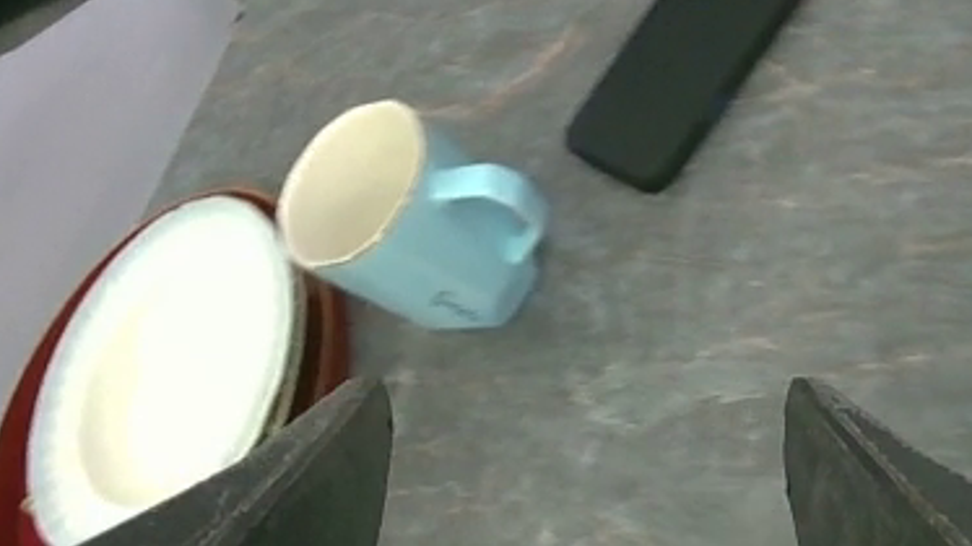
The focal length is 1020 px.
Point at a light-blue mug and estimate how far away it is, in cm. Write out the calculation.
Location: (388, 214)
Edge pixels: (302, 155), (528, 290)
Apparent size = √((528 − 302)² + (290 − 155)²) = 263 px
Real size ≈ 12.5 cm
Distance from the camera = focal length × real size / apparent size = 1020 × 12.5 / 263 = 48.5 cm
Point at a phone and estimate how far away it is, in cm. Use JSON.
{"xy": [666, 89], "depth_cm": 51.3}
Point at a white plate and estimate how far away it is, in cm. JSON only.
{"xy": [170, 362], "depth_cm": 57.6}
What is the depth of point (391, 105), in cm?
45.3
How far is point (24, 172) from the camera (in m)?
0.745
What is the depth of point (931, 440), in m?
0.383
